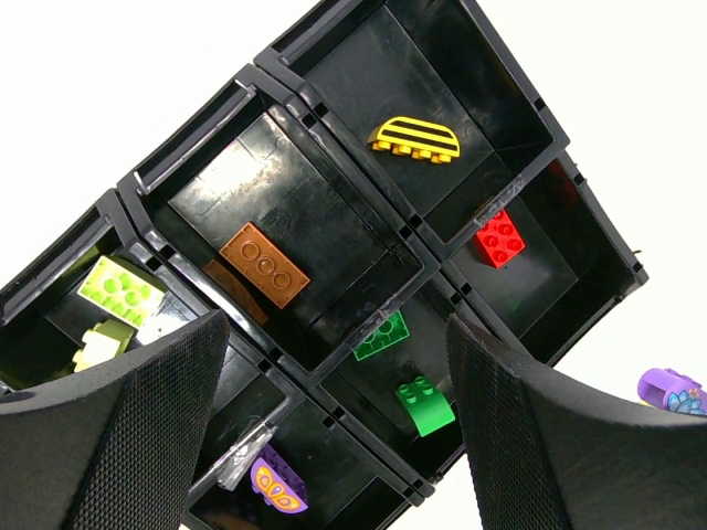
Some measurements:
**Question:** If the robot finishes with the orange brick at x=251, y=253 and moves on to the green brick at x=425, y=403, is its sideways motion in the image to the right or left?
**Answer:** right

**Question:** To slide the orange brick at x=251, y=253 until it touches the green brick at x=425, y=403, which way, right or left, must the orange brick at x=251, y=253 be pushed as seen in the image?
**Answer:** right

